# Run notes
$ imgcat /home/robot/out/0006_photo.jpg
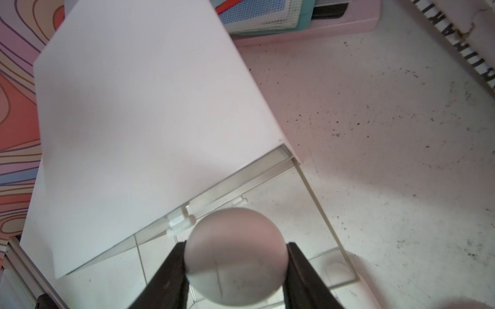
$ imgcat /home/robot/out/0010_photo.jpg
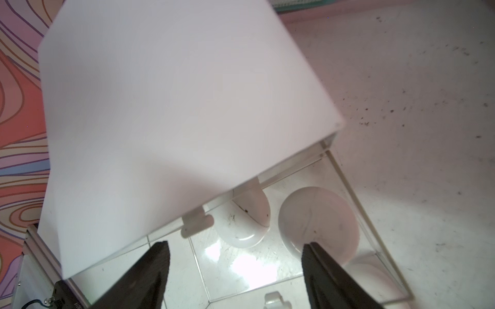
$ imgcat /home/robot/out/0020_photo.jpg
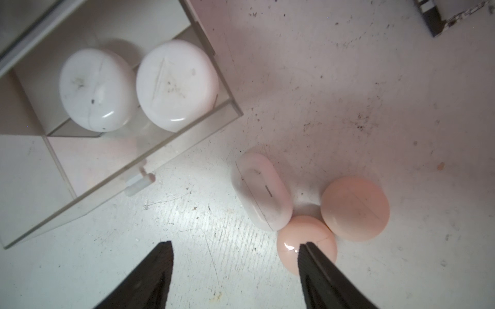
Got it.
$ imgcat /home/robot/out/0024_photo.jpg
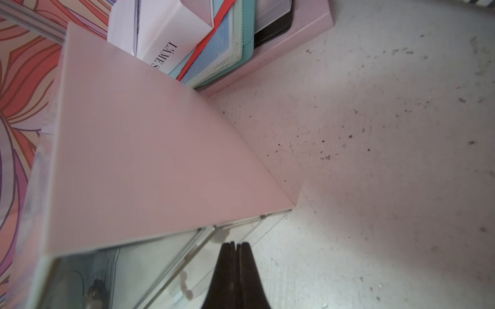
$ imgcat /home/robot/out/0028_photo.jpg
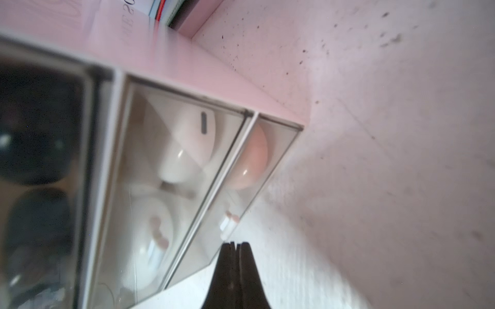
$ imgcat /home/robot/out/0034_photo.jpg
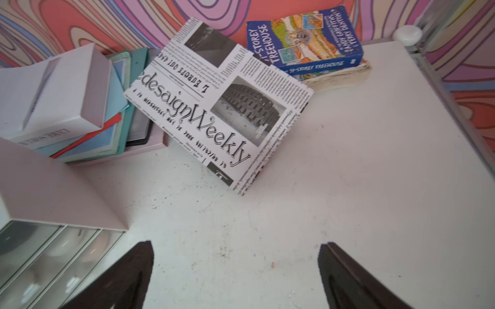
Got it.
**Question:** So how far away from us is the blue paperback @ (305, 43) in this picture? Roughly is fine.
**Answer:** 0.33 meters, roughly.

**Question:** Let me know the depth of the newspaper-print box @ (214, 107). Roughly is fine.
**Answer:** 0.27 meters from the camera.

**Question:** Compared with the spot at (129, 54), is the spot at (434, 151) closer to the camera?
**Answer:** Yes

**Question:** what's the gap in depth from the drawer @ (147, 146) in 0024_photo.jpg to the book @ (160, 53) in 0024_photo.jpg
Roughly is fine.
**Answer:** About 0.13 meters further away.

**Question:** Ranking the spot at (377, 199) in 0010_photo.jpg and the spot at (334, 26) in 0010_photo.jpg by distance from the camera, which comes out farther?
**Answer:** The farther one is the spot at (334, 26) in 0010_photo.jpg.

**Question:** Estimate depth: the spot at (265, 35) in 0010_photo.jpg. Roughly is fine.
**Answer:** Roughly 0.06 meters from the viewpoint.

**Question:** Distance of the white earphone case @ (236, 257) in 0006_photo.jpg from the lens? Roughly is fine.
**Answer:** It's about 0.08 meters away.

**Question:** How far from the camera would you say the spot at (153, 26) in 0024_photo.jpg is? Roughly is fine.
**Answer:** Estimated at 0.20 meters.

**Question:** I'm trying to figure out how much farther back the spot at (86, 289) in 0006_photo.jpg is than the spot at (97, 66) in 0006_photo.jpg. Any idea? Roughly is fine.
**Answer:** Looks like 0.20 meters.

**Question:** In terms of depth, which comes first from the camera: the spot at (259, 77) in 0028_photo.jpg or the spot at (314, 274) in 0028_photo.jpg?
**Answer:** The spot at (314, 274) in 0028_photo.jpg, by the look of it.

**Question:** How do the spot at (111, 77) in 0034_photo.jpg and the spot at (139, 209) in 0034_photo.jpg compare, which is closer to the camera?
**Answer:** Looks like the spot at (139, 209) in 0034_photo.jpg.

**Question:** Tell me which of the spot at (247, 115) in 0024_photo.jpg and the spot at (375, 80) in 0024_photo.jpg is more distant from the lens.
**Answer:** The spot at (247, 115) in 0024_photo.jpg is farther.

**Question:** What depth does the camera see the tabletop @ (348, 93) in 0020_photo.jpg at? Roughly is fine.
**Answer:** 0.15 meters.

